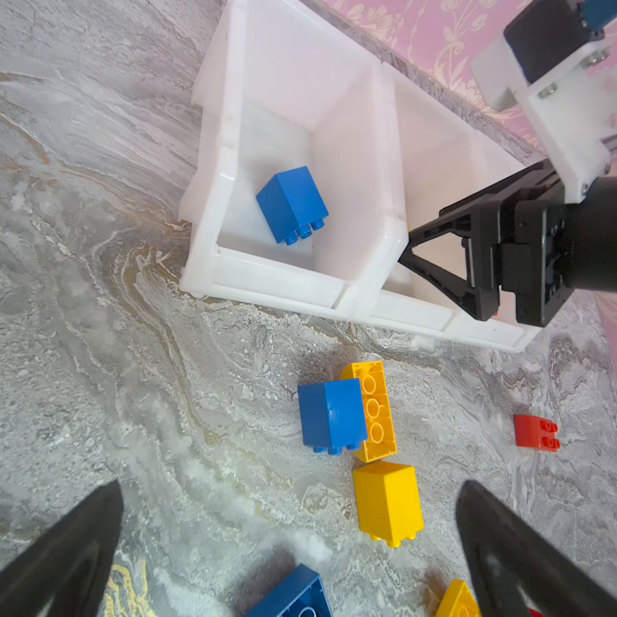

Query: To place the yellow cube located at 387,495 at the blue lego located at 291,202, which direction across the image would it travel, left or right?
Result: left
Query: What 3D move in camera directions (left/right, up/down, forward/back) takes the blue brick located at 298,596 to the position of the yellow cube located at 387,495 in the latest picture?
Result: right by 2.4 in, up by 1.3 in and forward by 1.5 in
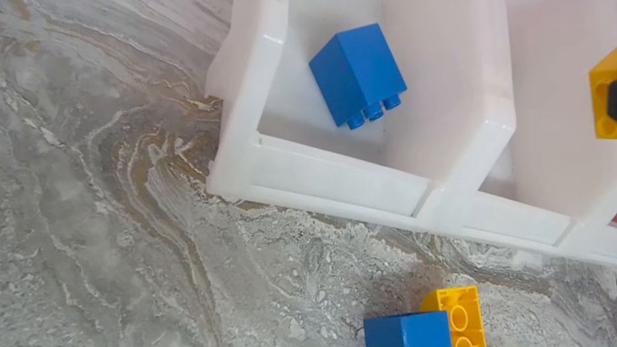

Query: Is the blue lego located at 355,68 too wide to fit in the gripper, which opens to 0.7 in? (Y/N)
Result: Y
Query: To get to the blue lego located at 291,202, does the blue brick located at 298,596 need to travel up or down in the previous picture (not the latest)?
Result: up
